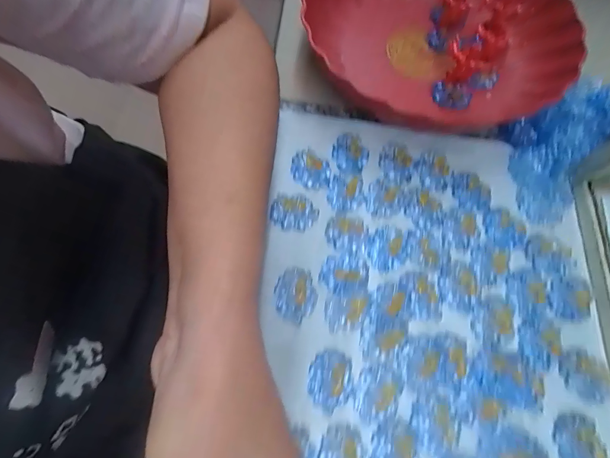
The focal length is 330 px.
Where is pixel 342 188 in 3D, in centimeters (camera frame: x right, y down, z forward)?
(3.2, -3.5, 28.3)

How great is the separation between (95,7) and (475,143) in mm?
289

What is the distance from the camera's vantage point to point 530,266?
0.26 m

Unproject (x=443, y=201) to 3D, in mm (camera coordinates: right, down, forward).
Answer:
(117, -23, 280)

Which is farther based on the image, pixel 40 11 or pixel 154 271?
pixel 154 271

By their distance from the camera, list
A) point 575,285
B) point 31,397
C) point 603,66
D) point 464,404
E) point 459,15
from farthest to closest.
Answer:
point 603,66
point 459,15
point 575,285
point 464,404
point 31,397

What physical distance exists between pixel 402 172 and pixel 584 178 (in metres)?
0.15

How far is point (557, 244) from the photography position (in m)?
0.27

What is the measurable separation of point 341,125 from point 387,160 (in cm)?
5.2

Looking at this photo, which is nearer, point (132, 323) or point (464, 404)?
point (464, 404)

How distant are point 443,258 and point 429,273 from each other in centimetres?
1.9

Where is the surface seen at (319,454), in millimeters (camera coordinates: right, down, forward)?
(9, 146, 219)

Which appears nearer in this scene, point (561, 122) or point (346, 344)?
point (346, 344)

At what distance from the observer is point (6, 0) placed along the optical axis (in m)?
0.13

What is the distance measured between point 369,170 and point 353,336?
0.14m

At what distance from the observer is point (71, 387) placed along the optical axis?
0.662ft

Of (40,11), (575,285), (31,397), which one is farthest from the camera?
(575,285)

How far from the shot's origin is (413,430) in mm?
224

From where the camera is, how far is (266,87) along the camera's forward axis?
0.21 meters

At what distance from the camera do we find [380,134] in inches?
11.46

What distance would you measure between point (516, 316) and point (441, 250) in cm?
7.0

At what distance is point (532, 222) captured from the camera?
27.6 centimetres

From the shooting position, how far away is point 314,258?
0.854ft
